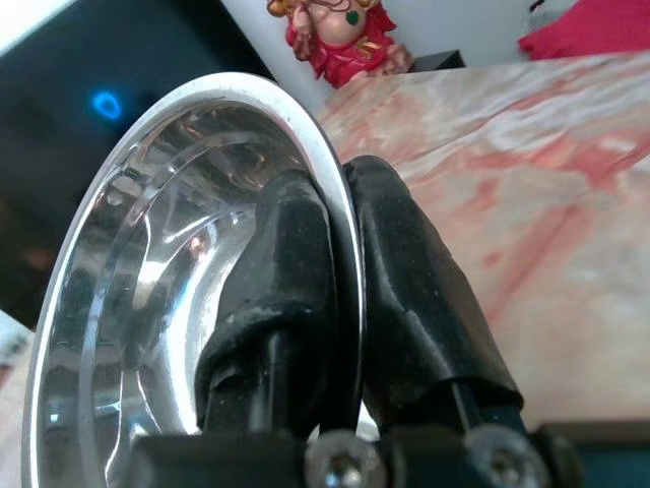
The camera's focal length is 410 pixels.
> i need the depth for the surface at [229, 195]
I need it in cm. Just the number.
15.4
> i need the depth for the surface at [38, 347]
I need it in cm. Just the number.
15.9
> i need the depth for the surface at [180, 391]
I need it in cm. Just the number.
15.9
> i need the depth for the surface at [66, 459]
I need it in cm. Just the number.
14.5
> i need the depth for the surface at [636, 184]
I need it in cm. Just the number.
24.7
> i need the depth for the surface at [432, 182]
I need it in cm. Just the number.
38.5
